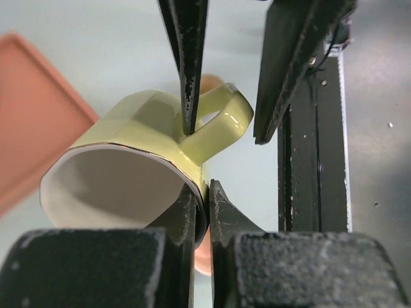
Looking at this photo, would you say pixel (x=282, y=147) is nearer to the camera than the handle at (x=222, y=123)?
No.
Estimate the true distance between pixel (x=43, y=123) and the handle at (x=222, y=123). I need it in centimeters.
Roughly 42.1 centimeters.
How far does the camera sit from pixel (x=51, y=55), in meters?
0.460 meters or so.
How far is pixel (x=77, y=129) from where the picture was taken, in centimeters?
Estimated at 43.1 centimeters.
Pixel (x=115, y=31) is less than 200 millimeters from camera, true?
No.
